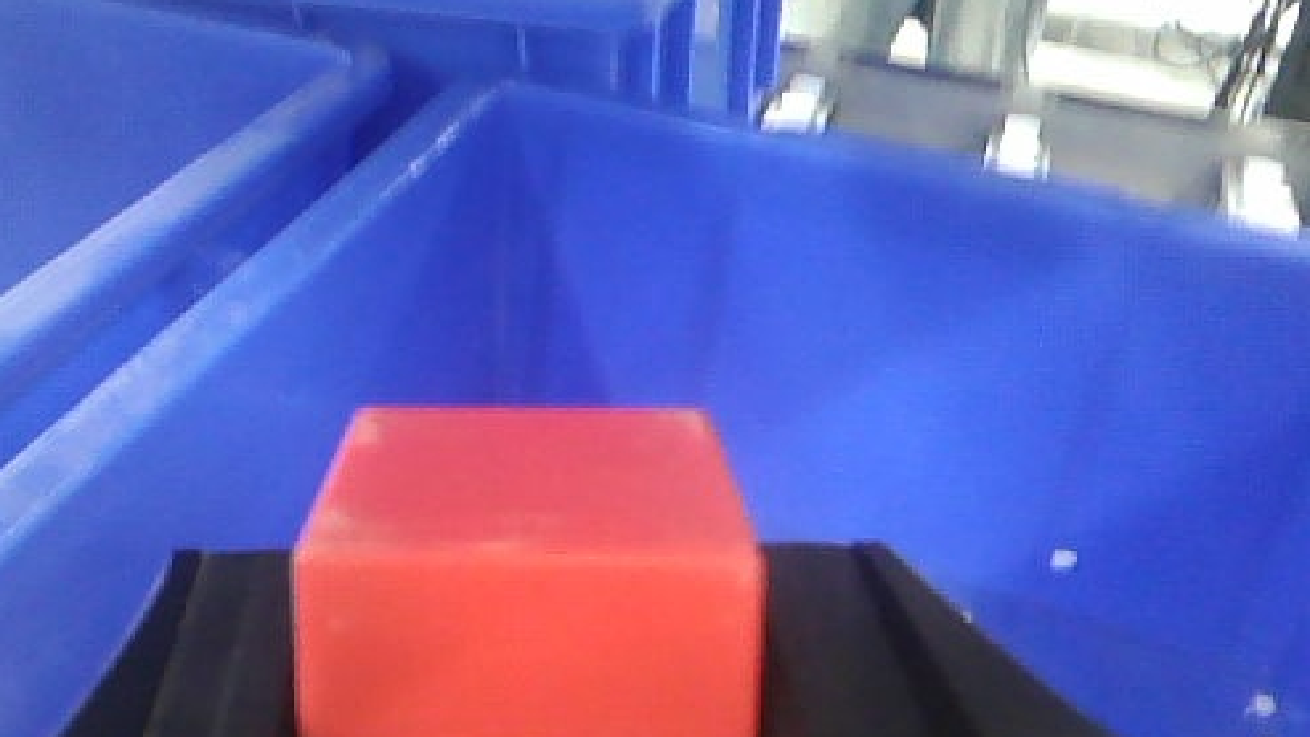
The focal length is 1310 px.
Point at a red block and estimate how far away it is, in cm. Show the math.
Pixel: (531, 674)
Edges: (295, 682), (762, 682)
Size in the image = 762 - 295 = 467 px
Physical size: about 3.4 cm
Depth = focal length * physical size / size in the image = 1310 * 3.4 / 467 = 9.5 cm
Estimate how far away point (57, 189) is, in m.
0.57
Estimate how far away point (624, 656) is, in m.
0.10
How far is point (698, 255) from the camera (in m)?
0.49
